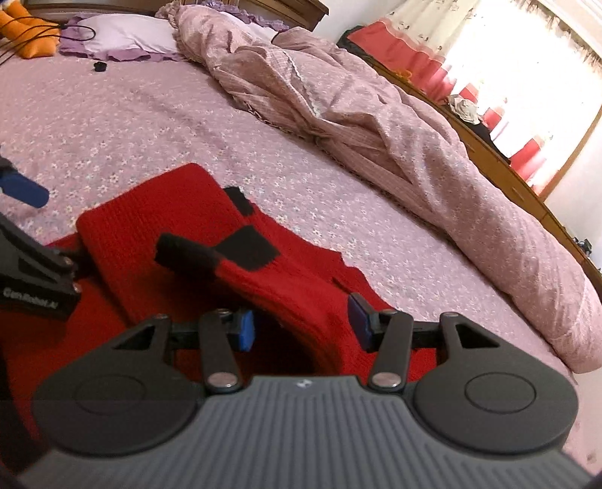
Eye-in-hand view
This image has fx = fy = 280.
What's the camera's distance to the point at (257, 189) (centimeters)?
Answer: It's about 35 centimeters away.
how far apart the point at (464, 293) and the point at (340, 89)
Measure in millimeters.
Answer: roughly 492 millimeters
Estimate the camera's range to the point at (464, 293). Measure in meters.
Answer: It's 0.42 meters away.
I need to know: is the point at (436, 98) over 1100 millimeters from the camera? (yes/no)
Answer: Yes
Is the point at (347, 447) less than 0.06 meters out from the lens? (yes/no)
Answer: Yes
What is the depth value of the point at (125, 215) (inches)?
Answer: I'd say 7 inches.
